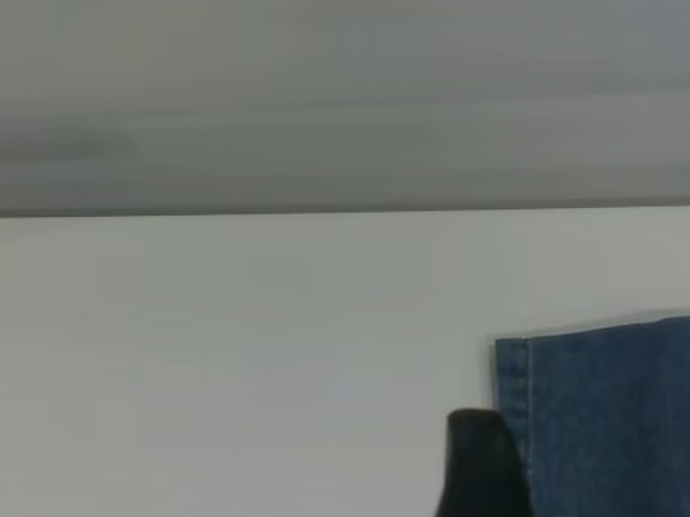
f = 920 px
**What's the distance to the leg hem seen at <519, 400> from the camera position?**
46.9 centimetres

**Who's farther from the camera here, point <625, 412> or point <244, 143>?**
Point <244, 143>

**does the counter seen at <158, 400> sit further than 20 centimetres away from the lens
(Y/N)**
Y

